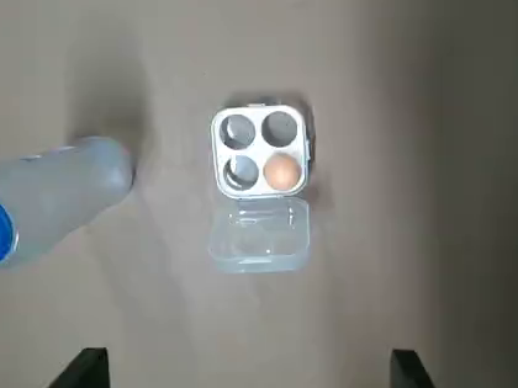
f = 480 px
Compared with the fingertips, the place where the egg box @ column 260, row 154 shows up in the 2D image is higher.
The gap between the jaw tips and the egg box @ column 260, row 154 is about 39.7 centimeters.
